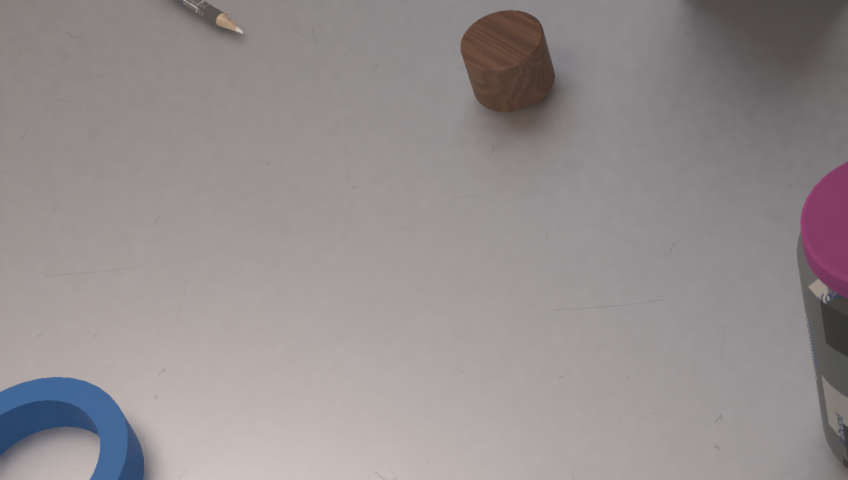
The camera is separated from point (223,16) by 119.6 cm.
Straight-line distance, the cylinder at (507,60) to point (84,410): 29.4 cm.
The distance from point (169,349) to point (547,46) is 26.6 cm.
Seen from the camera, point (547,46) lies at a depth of 109.2 cm.
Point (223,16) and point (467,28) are 15.4 cm apart.
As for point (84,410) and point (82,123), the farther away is point (82,123).
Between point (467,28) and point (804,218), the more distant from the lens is point (467,28).
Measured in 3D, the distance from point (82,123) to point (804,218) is 52.0 cm.
